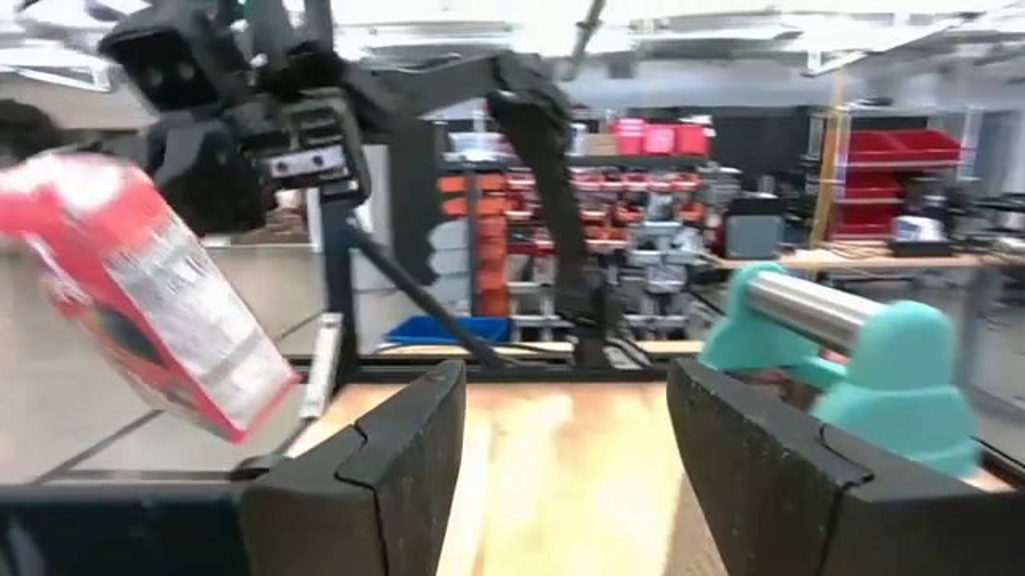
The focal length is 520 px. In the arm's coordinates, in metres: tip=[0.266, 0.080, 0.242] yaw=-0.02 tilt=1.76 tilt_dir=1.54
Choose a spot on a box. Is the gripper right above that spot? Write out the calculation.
Box: pixel (136, 296)
Where the gripper would land: below the image
Gap right in the image ~ -0.150 m
Gap up in the image ~ 0.083 m
Image right, in the arm's axes = (cos(yaw), sin(yaw)) = (cos(-0.02), sin(-0.02)) = (1.000, -0.020)
Image up, in the arm's axes = (-sin(yaw), cos(yaw)) = (0.020, 1.000)
Move = gap right * image right + gap up * image up = -0.150 * (1.000, -0.020) + 0.083 * (0.020, 1.000) = (-0.148, 0.086) m
Goal = tip + move = (0.266, 0.080) + (-0.148, 0.086) = (0.118, 0.166) m
Length of the move = sqrt((-0.148)**2 + 0.086**2) = 0.171 m
Lined up (within 0.02 m)? 0.171 >= 0.02, so no
